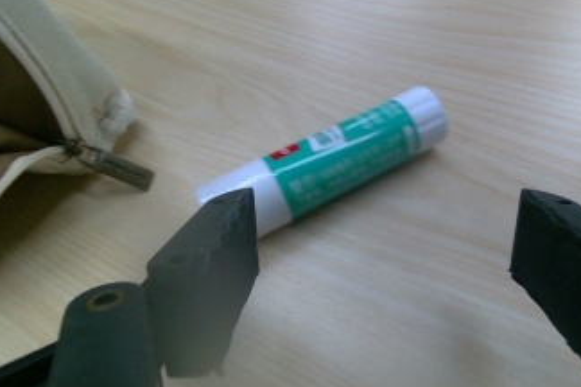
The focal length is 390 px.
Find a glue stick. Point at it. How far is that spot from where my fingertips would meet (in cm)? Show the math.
Where the fingertips would meet: pixel (381, 219), depth: about 11.2 cm
Glue stick: pixel (302, 176), depth: about 13.7 cm
Forward = object depth - fingertip depth = 13.7 - 11.2 = 2.5 cm
Right of the fingertips: about -2.6 cm
Down from the fingertips: about -1.3 cm
Distance = sqrt(forward^2 + right^2 + down^2) = sqrt(2.5^2 + (-2.6)^2 + (-1.3)^2) = 3.8 cm
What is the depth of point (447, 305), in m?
0.13
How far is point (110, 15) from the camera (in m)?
0.24
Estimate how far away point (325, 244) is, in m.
0.15
